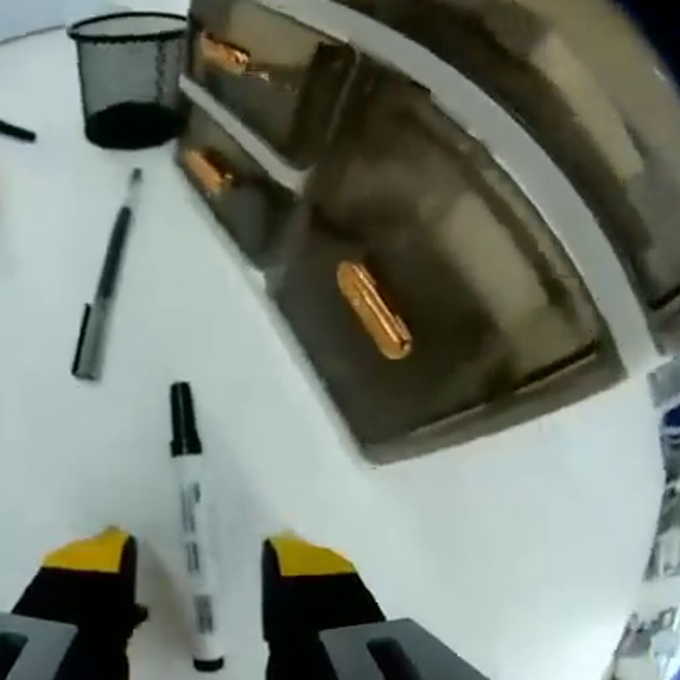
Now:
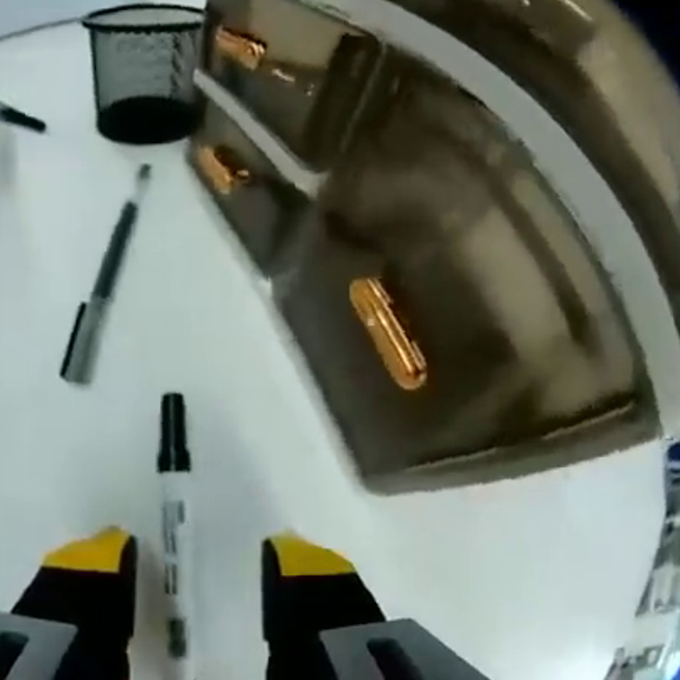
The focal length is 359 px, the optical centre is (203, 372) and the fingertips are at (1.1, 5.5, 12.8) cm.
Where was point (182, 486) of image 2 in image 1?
[196, 468]
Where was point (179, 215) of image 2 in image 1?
[172, 215]
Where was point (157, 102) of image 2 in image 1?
[144, 107]
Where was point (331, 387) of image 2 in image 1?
[325, 366]
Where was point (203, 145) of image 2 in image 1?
[190, 148]
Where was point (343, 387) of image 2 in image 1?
[336, 366]
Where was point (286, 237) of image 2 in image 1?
[275, 232]
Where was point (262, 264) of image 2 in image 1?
[253, 256]
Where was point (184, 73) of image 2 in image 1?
[169, 79]
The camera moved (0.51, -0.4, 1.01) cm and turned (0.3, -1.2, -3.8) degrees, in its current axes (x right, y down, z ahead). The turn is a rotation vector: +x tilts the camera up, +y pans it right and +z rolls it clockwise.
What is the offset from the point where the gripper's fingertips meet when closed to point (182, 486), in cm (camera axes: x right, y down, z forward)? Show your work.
Same point in image 1: (196, 468)
Lens distortion: too large to triangulate
Depth ≈ 13.8 cm
Right of the camera = (x - centre x) × depth / focal length = (182 - 203) × 13.8 / 359 = -0.8 cm
Down from the camera = (y - centre y) × depth / focal length = (486 - 372) × 13.8 / 359 = 4.4 cm
From the fingertips = (right, down, depth) - fingertips = (-0.8, 4.4, 13.8) - (1.1, 5.5, 12.8) = (-1.9, -1.1, 1.0) cm
Between the fingers? maybe
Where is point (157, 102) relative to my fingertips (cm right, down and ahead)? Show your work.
Same point in image 1: (144, 107)
Lens distortion: large, but it mostly cancels out here
With the camera's turn undone = (144, 107) rotated by (-0.3, 1.2, 3.8) degrees = (169, 108)
Disparity in x = 169 - 157 = 12 px
Pixels from centre = 169 - 203 = -34 px
Depth = (focal length × move right - pixels from centre × move ahead) / disparity = (359 × 0.51 - (-34) × 1.01) / 12 = (183.09 - (-34.34)) / 12 = 217.43 / 12 = 18.1 cm
Right of the camera ≈ -3.0 cm
Down from the camera ≈ -17.4 cm
From the fingertips = (right, down, depth) - fingertips = (-3.0, -17.4, 18.1) - (1.1, 5.5, 12.8) = (-4.1, -22.9, 5.3) cm
Between the fingers? no
